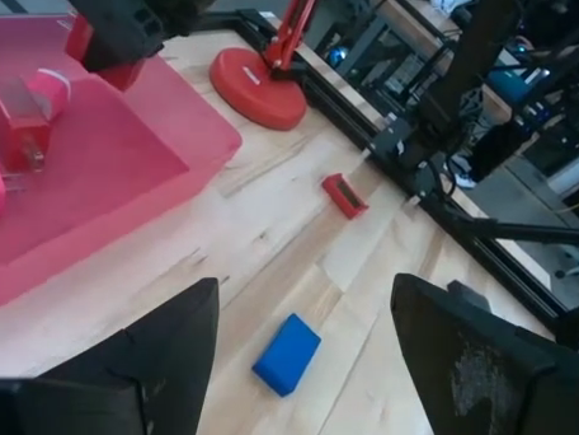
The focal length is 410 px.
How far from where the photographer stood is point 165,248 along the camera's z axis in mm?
349

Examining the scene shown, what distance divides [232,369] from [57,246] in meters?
0.157

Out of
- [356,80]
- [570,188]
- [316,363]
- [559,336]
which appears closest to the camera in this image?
[316,363]

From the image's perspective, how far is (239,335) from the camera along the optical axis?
1.108ft

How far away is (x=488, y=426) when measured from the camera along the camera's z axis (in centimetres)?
6.8

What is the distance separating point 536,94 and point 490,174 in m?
1.516

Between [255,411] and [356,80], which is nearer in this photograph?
[255,411]

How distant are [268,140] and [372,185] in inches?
7.41

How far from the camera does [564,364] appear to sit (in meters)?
0.061

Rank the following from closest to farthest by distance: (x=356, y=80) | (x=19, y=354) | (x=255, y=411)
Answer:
1. (x=19, y=354)
2. (x=255, y=411)
3. (x=356, y=80)

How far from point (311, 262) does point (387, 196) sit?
0.252m

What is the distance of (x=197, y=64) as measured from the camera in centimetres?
56.8

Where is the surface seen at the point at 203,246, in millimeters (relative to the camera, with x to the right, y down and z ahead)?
(-79, 26, 374)

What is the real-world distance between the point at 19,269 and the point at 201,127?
227 millimetres

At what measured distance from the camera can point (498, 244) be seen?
0.714m

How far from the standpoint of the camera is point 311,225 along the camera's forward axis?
1.597 feet

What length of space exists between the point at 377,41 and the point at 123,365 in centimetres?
268.0

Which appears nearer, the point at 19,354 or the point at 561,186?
the point at 19,354

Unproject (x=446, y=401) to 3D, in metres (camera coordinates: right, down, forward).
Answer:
(0.031, 0.036, 0.081)

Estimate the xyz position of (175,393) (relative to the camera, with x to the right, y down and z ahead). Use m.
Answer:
(-0.020, 0.031, 0.071)

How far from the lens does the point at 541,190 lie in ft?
13.331

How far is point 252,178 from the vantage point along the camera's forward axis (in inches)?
18.78

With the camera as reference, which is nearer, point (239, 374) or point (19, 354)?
point (19, 354)
